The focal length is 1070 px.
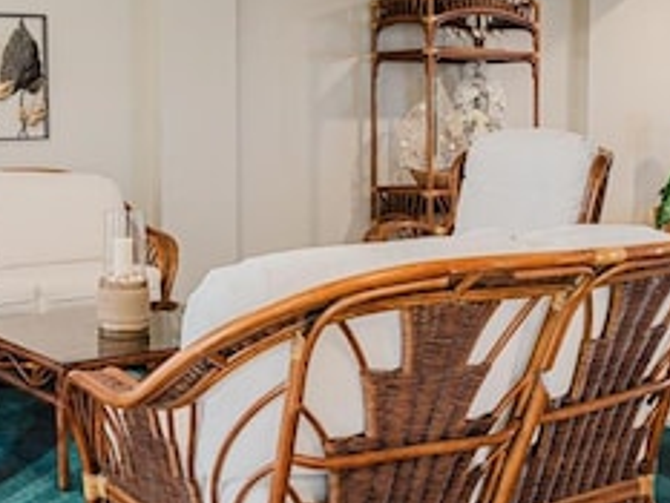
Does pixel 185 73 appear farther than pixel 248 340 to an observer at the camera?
Yes

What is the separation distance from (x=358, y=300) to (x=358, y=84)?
17.7 feet

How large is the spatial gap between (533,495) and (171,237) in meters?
3.47

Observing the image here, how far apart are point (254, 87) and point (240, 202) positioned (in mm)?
715

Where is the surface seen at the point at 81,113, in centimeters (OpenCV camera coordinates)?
(-141, -77, 585)

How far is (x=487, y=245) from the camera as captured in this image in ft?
7.73

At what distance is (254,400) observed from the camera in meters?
2.09

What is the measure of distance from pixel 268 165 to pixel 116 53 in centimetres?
127

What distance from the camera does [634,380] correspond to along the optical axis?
108 inches

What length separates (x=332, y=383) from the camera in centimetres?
209

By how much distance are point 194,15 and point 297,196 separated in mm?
1429

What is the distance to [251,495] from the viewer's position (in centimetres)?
214

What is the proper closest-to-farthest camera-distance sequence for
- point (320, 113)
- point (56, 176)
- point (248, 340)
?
point (248, 340) → point (56, 176) → point (320, 113)

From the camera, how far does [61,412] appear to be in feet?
10.8

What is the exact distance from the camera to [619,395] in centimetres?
268

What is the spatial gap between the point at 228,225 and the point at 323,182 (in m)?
0.93

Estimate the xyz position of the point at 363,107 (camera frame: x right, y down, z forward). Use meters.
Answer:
(0.17, -0.95, 7.23)

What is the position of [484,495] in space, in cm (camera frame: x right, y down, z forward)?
(31, 53, 252)

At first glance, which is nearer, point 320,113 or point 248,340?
point 248,340

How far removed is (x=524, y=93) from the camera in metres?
8.03

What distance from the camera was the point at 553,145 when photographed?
468cm

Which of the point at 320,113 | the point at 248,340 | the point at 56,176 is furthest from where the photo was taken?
the point at 320,113
